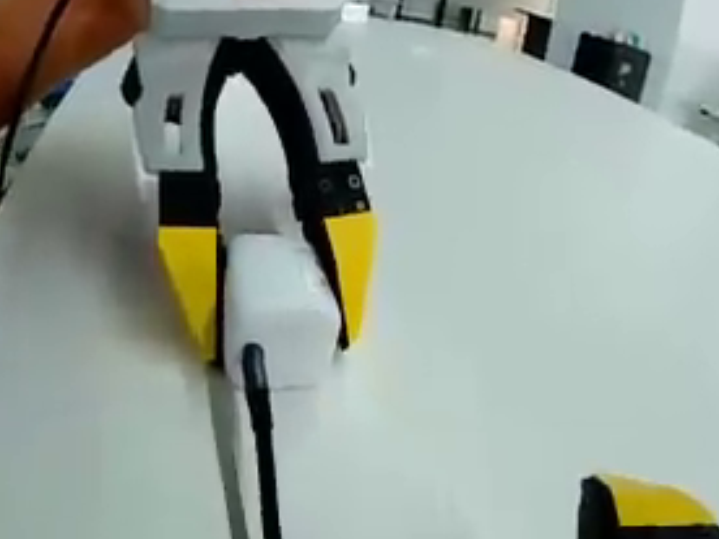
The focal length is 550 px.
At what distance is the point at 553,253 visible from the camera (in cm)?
33.4

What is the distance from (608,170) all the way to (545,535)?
1.637 feet

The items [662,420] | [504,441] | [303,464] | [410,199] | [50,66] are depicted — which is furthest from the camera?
[410,199]

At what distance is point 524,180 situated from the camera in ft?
1.483

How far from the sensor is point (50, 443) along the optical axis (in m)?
0.141

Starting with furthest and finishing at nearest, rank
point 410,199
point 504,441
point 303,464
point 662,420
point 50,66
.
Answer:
point 410,199 → point 50,66 → point 662,420 → point 504,441 → point 303,464

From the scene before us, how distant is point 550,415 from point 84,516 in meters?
0.168

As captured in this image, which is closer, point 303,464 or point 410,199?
point 303,464

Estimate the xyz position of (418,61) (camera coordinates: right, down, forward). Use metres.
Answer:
(0.116, -0.375, 0.953)

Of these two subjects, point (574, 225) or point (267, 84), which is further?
point (574, 225)

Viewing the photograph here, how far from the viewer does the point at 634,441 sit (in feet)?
0.646

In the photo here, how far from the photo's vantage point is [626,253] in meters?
0.362

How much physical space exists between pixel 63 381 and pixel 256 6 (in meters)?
0.146

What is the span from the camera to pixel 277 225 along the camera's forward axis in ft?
0.965

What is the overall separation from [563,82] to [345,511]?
4.250 ft

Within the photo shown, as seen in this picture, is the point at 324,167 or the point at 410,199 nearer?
the point at 324,167

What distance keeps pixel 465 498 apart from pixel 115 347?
13.2 centimetres

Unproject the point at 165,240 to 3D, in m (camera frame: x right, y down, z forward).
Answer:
(-0.067, -0.010, 0.183)

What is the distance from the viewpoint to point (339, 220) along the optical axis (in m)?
0.207

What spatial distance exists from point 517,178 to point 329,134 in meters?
0.280

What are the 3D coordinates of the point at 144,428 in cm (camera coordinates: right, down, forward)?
(-6.5, 5.0, 15.8)

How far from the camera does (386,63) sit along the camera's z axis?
85.9 centimetres

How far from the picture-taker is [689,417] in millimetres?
215
